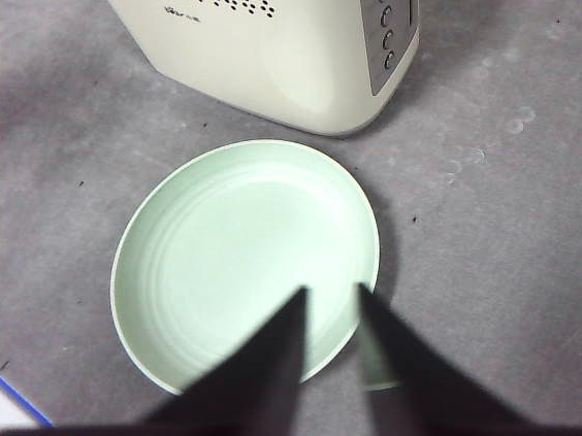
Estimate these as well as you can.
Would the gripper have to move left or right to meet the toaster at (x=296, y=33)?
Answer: left
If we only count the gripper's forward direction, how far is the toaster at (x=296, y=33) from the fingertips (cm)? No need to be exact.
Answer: 21cm
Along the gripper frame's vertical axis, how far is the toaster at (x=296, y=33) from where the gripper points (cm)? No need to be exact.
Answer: up by 6cm
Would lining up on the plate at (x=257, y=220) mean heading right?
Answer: no
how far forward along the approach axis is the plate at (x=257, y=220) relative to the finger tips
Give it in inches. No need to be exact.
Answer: 9in
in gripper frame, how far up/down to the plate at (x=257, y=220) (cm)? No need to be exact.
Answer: down by 9cm
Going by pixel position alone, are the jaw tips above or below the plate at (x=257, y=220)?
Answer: below
